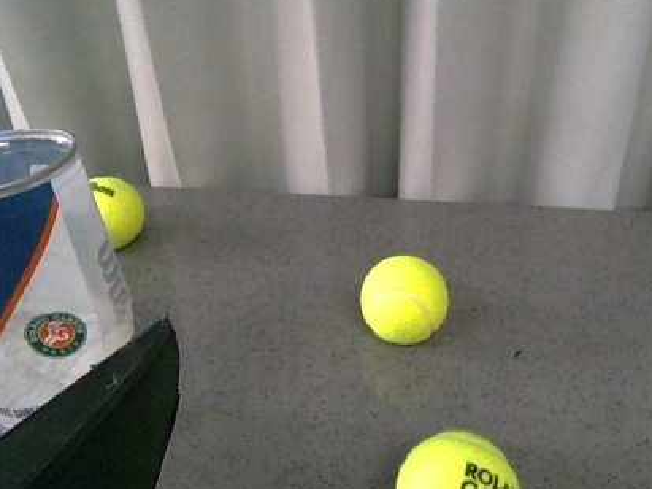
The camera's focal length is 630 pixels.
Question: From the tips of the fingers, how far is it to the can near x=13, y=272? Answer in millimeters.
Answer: 271 millimeters.

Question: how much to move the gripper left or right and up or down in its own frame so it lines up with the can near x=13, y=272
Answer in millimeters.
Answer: Left 183 millimeters and down 110 millimeters.

